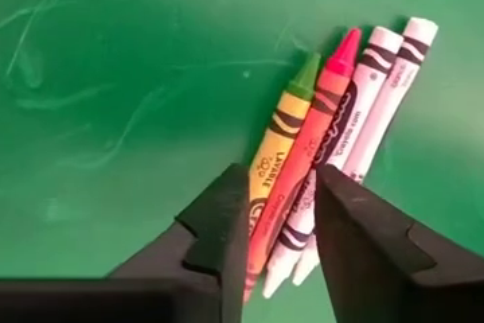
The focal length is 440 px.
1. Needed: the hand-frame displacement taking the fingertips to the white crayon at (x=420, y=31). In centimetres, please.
4.1 right, 3.3 up, 3.7 forward
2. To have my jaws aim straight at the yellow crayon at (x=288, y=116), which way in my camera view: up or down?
up
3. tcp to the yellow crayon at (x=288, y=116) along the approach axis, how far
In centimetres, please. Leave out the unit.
2.3
